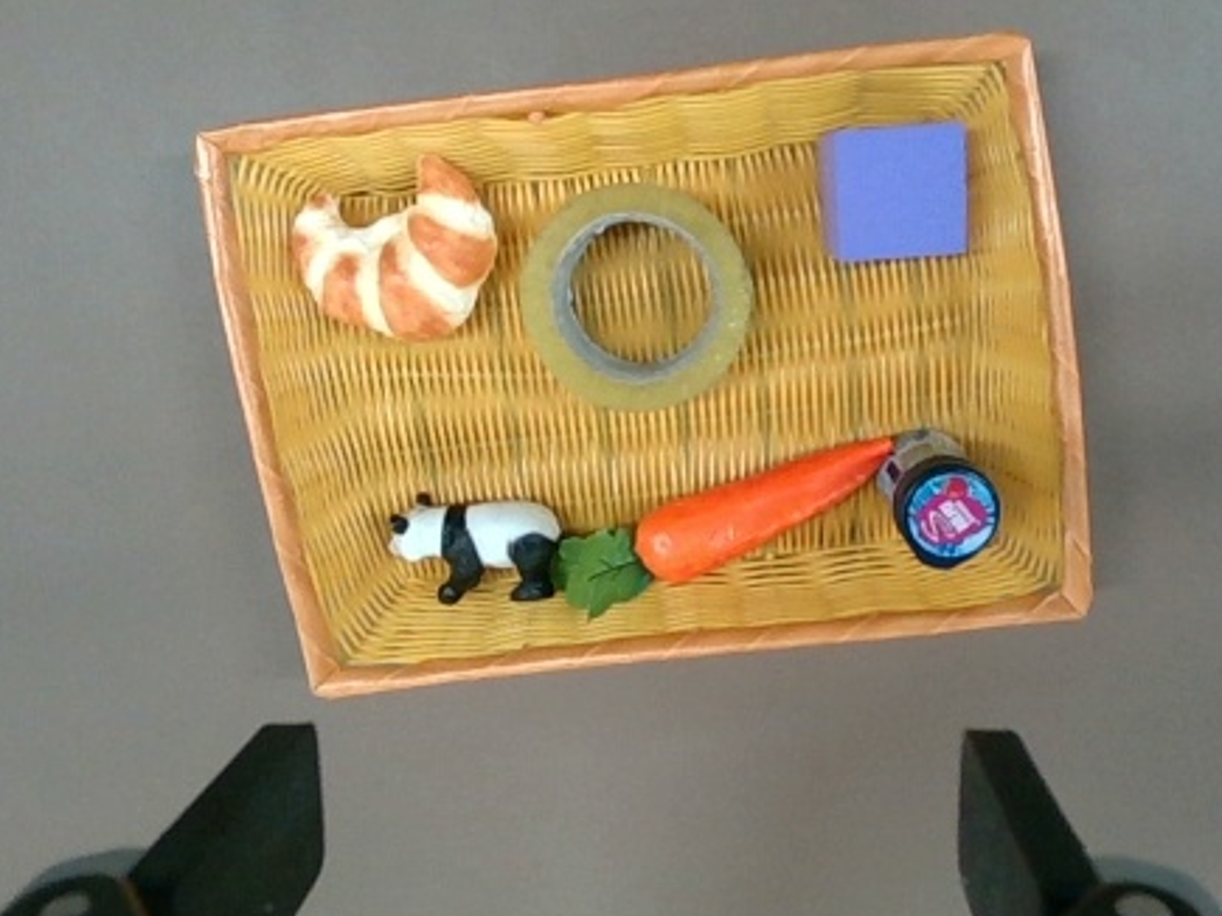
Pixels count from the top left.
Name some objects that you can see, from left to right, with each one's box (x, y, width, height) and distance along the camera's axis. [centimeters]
- yellow wicker basket: [197, 34, 893, 663]; 57.4 cm
- toy croissant: [292, 155, 205, 185]; 52.7 cm
- panda figurine: [388, 495, 174, 109]; 56.2 cm
- tape roll: [520, 185, 233, 225]; 53.4 cm
- orange toy carrot: [635, 438, 258, 144]; 55.9 cm
- purple block: [820, 121, 149, 140]; 50.4 cm
- small black-lidded jar: [876, 430, 127, 138]; 50.4 cm

